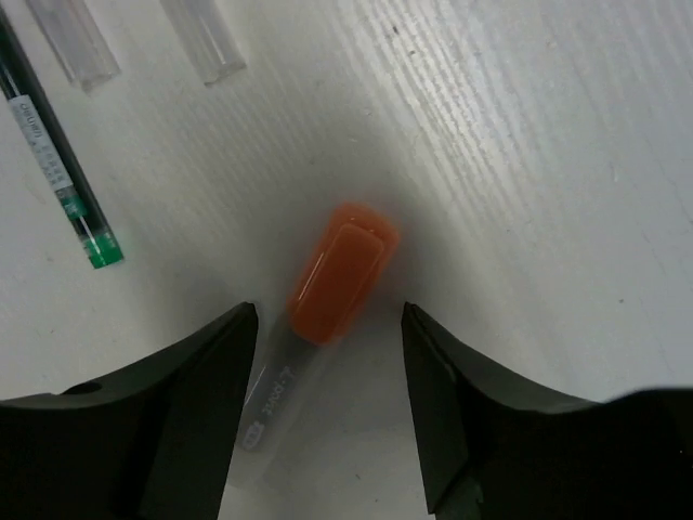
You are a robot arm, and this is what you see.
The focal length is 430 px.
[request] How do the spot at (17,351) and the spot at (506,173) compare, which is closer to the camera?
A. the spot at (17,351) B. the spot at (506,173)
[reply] B
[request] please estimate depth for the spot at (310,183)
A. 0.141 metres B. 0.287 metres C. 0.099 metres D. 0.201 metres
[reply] A
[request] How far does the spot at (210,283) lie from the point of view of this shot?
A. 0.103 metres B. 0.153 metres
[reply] B
